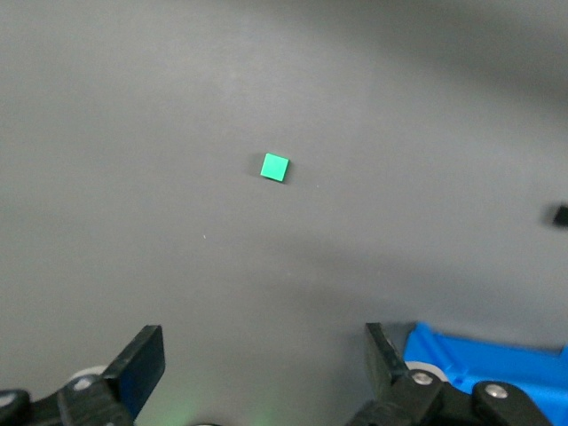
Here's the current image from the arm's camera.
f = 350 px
Operator: Given the green cube near (x=274, y=167), is the blue plastic bin near (x=479, y=358) left or right of it in the image?
Robot: right
Operator: Would a finger opening of 0.08 meters be too small for the green cube near (x=274, y=167)?
Robot: no
Operator: vertically in the picture, does the green cube near (x=274, y=167) go down or up to reach the blue plastic bin near (x=479, y=358)?
Robot: down
